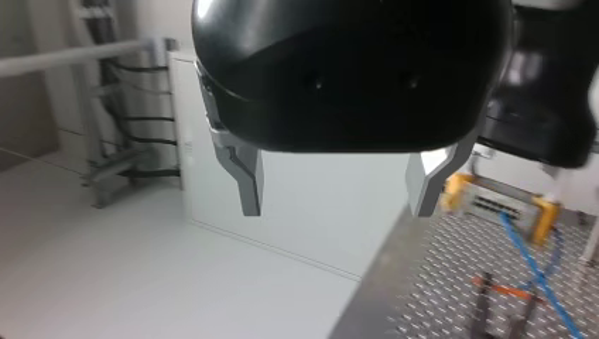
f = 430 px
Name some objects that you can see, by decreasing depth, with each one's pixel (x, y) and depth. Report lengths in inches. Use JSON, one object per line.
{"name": "metal frame", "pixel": [101, 167], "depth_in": 74.1}
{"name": "white cabinet", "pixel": [329, 212], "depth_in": 59.2}
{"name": "yellow and gray device", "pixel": [510, 194], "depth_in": 11.8}

